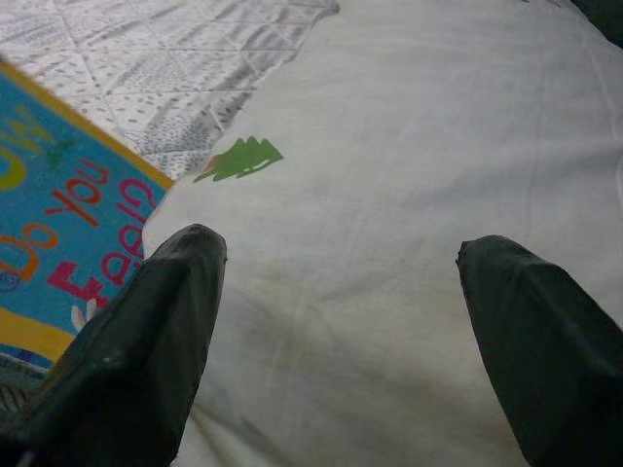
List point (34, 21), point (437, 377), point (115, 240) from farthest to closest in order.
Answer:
point (34, 21), point (115, 240), point (437, 377)

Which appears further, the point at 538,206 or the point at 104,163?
the point at 104,163

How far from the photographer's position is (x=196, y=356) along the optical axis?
0.262 feet

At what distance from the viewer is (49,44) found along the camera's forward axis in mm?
466

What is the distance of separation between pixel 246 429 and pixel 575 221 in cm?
15.6

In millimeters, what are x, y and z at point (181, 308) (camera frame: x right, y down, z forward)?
(-23, 14, 69)

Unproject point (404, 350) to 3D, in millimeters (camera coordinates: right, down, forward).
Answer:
(32, 41, 137)

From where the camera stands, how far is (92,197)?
25.2 cm

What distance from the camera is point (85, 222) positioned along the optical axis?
24.0 cm

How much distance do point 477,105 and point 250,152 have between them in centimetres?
11.7

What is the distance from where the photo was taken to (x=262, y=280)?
156 millimetres

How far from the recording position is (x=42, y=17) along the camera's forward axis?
0.507m

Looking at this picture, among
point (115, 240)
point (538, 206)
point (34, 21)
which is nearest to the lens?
point (538, 206)

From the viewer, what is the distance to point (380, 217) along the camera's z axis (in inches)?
6.18

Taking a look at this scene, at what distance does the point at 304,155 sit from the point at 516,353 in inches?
5.36

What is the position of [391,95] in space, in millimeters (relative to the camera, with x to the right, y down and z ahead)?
(42, -72, 210)

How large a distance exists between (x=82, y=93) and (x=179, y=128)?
108mm

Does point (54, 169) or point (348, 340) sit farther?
point (54, 169)

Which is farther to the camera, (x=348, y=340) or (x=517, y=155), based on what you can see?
(x=517, y=155)

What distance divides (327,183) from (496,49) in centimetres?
14.9

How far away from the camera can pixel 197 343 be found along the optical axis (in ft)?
0.263

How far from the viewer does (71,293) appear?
0.708ft

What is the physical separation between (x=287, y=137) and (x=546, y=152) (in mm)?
120
